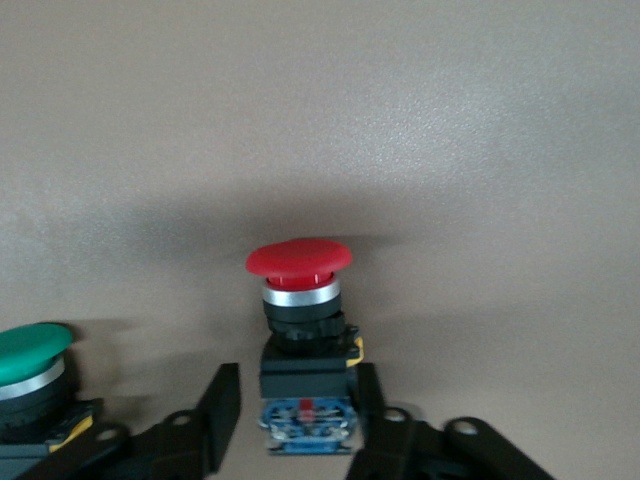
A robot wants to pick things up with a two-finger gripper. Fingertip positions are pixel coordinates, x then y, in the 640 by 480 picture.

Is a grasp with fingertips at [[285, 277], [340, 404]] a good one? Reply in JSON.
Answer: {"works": false, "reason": "too_narrow"}

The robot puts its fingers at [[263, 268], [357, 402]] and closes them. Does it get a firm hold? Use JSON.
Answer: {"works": false, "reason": "too_narrow"}

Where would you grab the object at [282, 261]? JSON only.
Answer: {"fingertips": [[243, 346], [385, 337]]}

